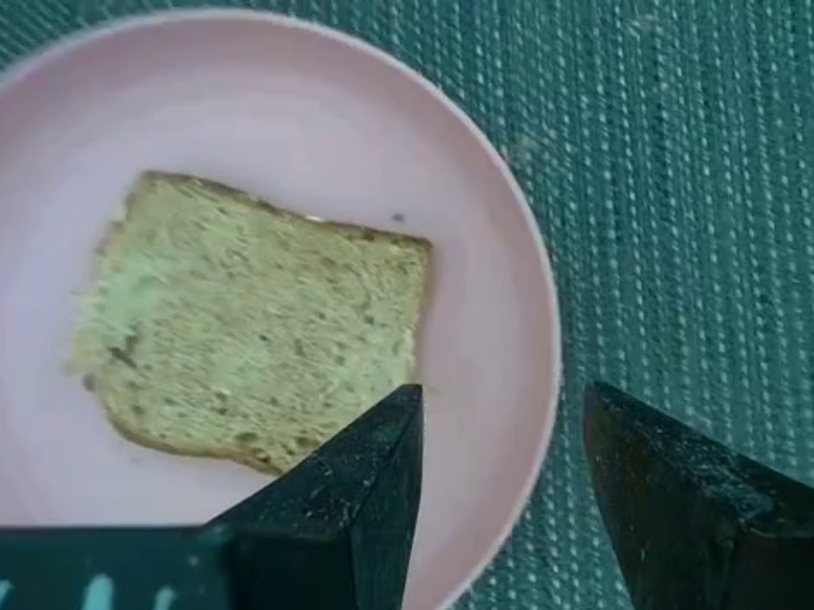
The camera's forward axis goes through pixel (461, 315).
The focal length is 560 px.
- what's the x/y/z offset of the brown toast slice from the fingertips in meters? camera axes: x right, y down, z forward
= (-0.080, -0.015, 0.075)
